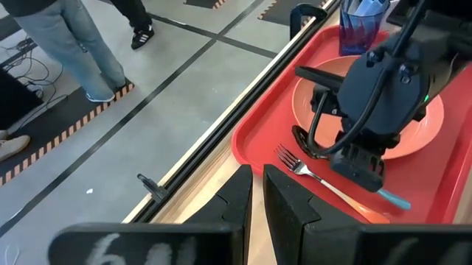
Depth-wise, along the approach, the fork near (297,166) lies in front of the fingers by 280 mm.
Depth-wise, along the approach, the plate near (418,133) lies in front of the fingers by 273 mm.
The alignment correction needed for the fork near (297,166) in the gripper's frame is 94 mm to the right and 141 mm down.
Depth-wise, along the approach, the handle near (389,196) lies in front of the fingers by 212 mm.
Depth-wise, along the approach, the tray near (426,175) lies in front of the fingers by 233 mm.
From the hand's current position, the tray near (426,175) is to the right.
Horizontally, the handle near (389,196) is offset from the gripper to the right.
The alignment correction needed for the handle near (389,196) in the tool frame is 220 mm to the right and 156 mm down.
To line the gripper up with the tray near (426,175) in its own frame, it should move 287 mm to the right and 133 mm down.
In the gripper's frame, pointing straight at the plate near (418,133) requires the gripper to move down.
